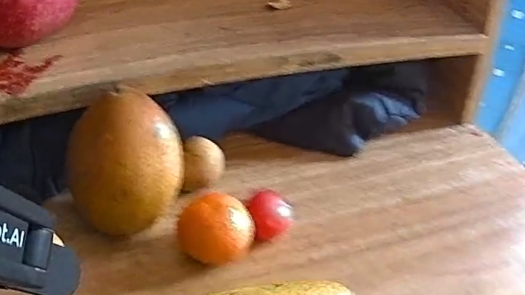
[request] Suppose an object were set at the exact midpoint of the small brown fruit @ x=203, y=161 and the brown pear. Would it show up right of the small brown fruit @ x=203, y=161 in the image?
A. yes
B. no
[reply] B
[request] If the wrist camera were rolled a half turn about its viewing axis before the shot, which side of the brown pear would the small brown fruit @ x=203, y=161 appear on, left or right?
A. right
B. left
[reply] B
